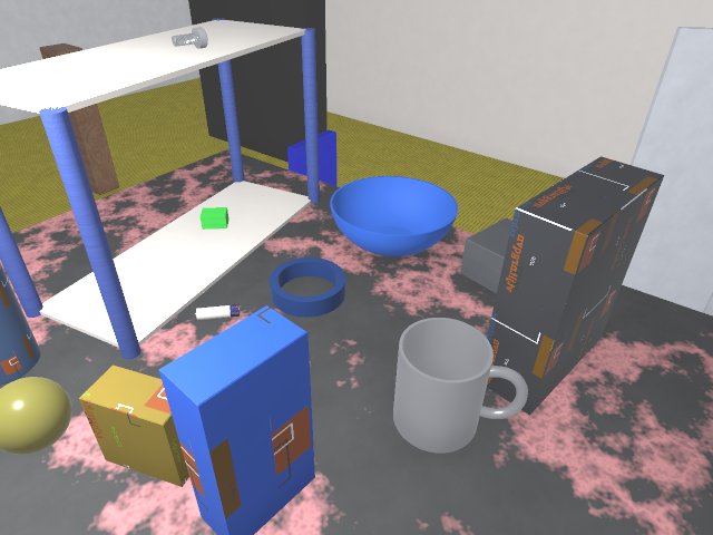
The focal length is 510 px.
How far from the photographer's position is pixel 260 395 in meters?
0.335

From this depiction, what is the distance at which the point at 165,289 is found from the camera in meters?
0.655

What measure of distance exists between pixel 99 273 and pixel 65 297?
0.188m

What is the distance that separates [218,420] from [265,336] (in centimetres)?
6.1

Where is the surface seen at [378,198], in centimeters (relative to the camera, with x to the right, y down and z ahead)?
(3.5, -11.0, 81.5)

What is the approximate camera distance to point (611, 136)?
2.561 meters

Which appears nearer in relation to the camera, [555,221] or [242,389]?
[242,389]

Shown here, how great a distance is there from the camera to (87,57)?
0.562m

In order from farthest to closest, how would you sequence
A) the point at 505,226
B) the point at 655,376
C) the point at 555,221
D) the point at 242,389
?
the point at 505,226, the point at 655,376, the point at 555,221, the point at 242,389

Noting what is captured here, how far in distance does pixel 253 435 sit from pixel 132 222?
1.868 ft

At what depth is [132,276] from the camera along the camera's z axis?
2.216 ft

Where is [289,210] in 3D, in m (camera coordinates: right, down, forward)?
(-0.110, -0.094, 0.835)

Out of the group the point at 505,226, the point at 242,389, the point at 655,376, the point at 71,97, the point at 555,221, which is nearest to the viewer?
the point at 242,389

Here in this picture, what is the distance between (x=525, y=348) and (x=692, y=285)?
1279mm

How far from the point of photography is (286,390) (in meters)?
0.357

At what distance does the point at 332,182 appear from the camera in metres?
2.297

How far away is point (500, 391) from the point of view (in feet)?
1.710

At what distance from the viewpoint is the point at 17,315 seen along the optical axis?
0.512 m

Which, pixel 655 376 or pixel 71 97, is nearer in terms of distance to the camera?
pixel 71 97

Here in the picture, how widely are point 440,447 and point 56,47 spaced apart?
2.506 m

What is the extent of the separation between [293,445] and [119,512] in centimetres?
16.0

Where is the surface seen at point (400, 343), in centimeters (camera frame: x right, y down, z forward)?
(3.9, 6.8, 45.2)

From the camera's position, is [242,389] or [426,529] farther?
[426,529]
